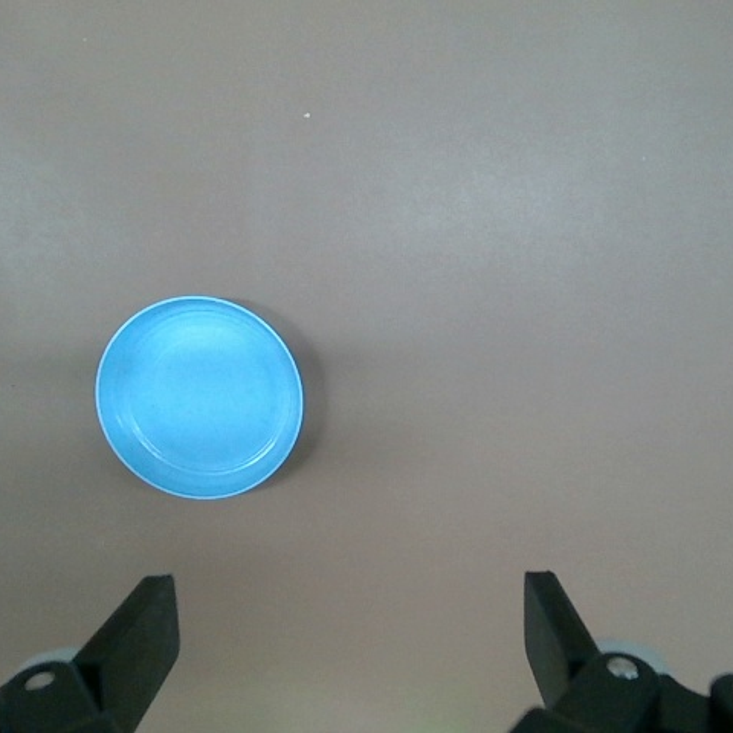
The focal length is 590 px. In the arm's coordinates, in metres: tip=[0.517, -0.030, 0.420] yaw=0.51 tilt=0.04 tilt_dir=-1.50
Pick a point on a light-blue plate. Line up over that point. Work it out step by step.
Light-blue plate: at (197, 390)
Where the gripper would land: (382, 365)
Offset right in the image ≈ -0.178 m
Offset up in the image ≈ -0.022 m
Image right, in the arm's axes = (cos(yaw), sin(yaw)) = (cos(0.51), sin(0.51)) = (0.873, 0.488)
Image up, in the arm's axes = (-sin(yaw), cos(yaw)) = (-0.488, 0.873)
Move = offset right × image right + offset up × image up = -0.178 × (0.873, 0.488) + (-0.022) × (-0.488, 0.873) = (-0.145, -0.106) m
Target = tip + move = (0.517, -0.030) + (-0.145, -0.106) = (0.372, -0.136) m
Length of the move = √((-0.145)² + (-0.106)²) = 0.180 m
Lined up before the move (within 0.02 m)? 0.180 ≥ 0.02, so no
